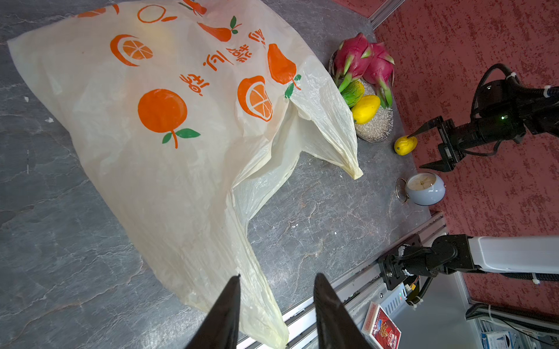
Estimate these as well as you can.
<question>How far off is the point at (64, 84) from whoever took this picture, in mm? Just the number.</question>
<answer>161</answer>
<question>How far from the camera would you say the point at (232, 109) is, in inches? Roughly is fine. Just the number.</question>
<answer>8</answer>
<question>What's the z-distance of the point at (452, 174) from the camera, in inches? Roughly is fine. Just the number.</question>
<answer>26</answer>
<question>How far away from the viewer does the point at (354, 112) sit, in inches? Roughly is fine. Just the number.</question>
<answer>19</answer>
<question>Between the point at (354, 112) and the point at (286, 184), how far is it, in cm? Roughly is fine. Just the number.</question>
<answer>26</answer>
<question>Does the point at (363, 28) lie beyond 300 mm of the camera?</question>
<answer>Yes.</answer>
